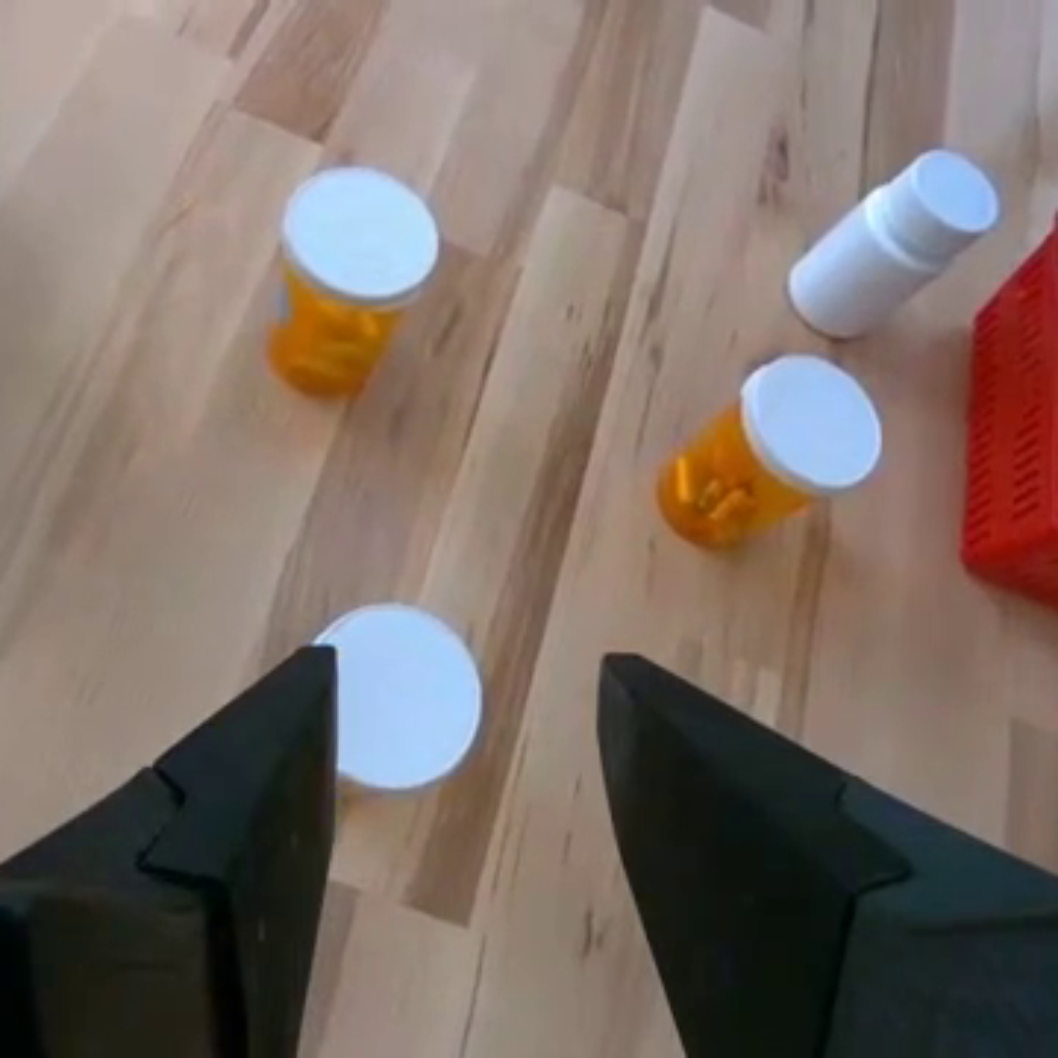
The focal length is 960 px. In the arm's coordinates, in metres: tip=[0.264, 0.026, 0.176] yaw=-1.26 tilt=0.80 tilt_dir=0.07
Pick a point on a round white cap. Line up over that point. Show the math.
Round white cap: pixel (360, 221)
Spot straight below the gripper: (284, 860)
Offset right in the picture ≈ 0.005 m
Offset up in the picture ≈ 0.167 m
Picture right, in the arm's axes = (cos(yaw), sin(yaw)) = (cos(-1.26), sin(-1.26)) = (0.306, -0.952)
Picture up, in the arm's axes = (-sin(yaw), cos(yaw)) = (0.952, 0.306)
Move = offset right × picture right + offset up × picture up = 0.005 × (0.306, -0.952) + 0.167 × (0.952, 0.306) = (0.161, 0.046) m
Goal = tip + move = (0.264, 0.026) + (0.161, 0.046) = (0.425, 0.072) m
Length of the move = √(0.161² + 0.046²) = 0.167 m
Lined up before moving (within 0.02 m)? 0.167 ≥ 0.02, so no
